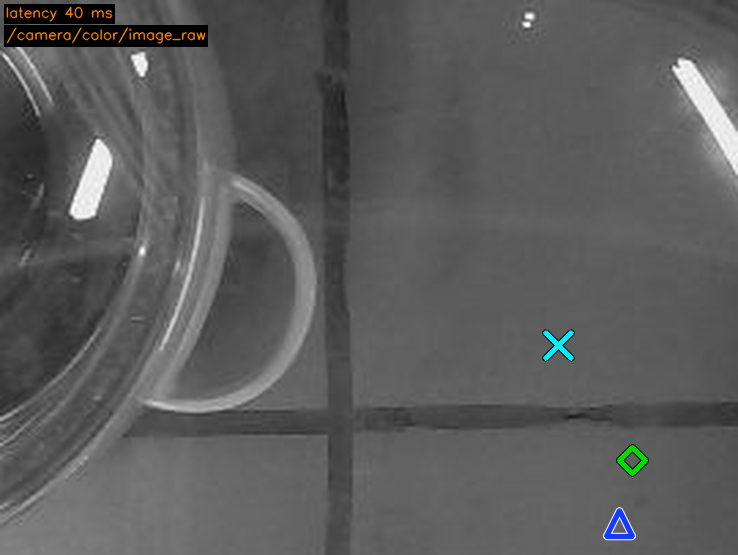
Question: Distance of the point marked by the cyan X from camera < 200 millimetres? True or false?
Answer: false

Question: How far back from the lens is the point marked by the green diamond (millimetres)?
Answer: 498 millimetres

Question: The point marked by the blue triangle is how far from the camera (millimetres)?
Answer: 499 millimetres

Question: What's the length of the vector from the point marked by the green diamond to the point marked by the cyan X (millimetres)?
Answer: 54 millimetres

